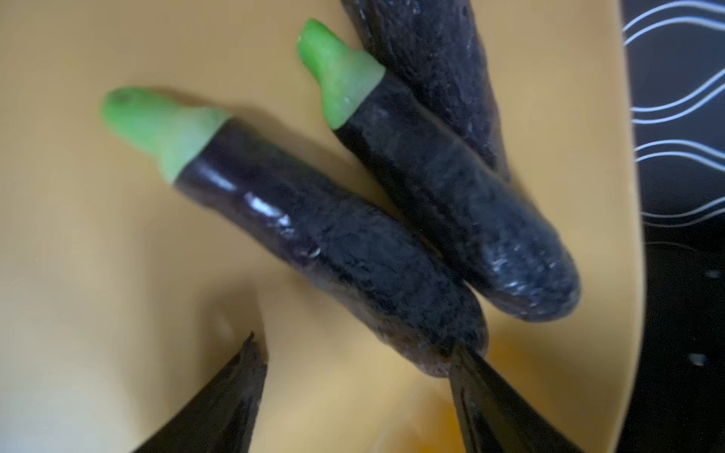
- Estimate how far the eggplant at (326, 251) lies from the spot at (320, 59) in the physical scene. I need it in cm.
- About 6.2 cm.
- Checking: how far is the eggplant at (326, 251) from my camera right now? I need it in cm.
- About 7.7 cm.
- Report the depth value at the spot at (320, 59). I need it in cm.
- About 8.8 cm.
